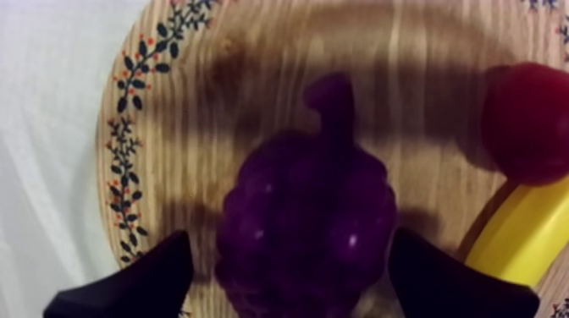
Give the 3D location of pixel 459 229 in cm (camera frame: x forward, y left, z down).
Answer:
(15.3, -9.3, 3.6)

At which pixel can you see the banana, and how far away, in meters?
(516, 242), 0.118 meters

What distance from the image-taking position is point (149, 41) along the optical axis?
15.5 cm

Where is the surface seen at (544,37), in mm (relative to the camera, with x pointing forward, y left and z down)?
(110, -124, -59)

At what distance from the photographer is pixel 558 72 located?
3.60 inches

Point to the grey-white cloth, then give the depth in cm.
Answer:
(43, 127), 20.0 cm

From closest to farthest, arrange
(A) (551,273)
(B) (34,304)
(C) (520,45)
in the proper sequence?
(C) (520,45)
(A) (551,273)
(B) (34,304)

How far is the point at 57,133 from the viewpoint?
0.197 m

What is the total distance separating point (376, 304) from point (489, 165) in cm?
10.1

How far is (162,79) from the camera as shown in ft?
0.523

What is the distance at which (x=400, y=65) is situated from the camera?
138 millimetres

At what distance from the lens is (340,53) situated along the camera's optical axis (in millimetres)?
142

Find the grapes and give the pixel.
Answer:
[305, 229]

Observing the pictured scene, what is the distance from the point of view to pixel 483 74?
0.420 feet

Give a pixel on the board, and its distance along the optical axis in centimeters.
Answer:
(407, 52), 13.5 centimeters

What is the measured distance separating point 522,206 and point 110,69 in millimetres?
235

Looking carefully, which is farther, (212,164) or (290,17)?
(212,164)

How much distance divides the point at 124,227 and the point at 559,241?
9.57 inches

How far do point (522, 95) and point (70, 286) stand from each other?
35.8cm

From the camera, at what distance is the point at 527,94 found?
94 mm

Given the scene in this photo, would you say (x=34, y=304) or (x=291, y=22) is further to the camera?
(x=34, y=304)

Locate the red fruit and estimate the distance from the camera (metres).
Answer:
(529,123), 0.093 metres
